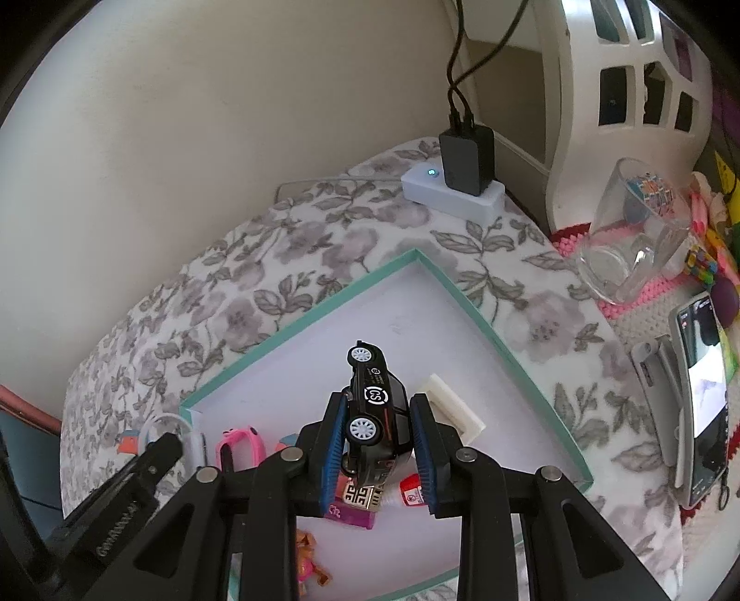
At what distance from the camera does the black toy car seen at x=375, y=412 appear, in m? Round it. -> 0.10 m
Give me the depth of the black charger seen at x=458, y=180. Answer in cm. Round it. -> 25 cm
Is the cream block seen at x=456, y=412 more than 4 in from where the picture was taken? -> yes
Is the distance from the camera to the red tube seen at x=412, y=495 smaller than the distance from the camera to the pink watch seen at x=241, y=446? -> yes
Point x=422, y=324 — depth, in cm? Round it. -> 24 cm
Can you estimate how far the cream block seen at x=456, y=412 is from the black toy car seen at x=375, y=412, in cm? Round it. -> 8 cm
